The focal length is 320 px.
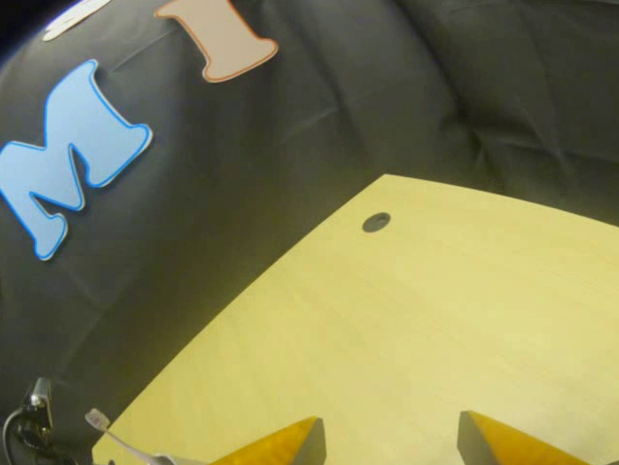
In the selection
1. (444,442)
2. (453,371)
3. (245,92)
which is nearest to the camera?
(444,442)

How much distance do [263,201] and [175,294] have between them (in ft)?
0.922

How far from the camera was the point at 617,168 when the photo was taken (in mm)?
332

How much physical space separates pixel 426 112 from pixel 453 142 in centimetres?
10.6

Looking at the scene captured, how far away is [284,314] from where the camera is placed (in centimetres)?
52.6

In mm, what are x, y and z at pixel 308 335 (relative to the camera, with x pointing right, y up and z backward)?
(-4, -167, -446)

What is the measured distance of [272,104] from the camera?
58.4 cm

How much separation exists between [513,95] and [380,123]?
0.295 metres

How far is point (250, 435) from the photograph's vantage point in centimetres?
35.1

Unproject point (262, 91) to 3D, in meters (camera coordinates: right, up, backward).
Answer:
(-0.101, 0.313, -0.565)

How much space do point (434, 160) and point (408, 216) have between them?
26.0 centimetres

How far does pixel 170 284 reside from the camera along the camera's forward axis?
61.4 cm

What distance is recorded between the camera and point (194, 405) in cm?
47.9

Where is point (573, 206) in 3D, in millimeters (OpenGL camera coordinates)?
(501, 97, -475)

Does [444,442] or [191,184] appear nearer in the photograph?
[444,442]

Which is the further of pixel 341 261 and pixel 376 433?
pixel 341 261

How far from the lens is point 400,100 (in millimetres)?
641

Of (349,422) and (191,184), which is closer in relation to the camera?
(349,422)

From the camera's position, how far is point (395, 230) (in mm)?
536

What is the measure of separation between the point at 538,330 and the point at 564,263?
0.354 feet

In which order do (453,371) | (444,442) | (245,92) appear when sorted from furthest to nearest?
(245,92), (453,371), (444,442)

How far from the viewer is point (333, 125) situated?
65.2 centimetres

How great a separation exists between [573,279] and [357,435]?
0.310 m
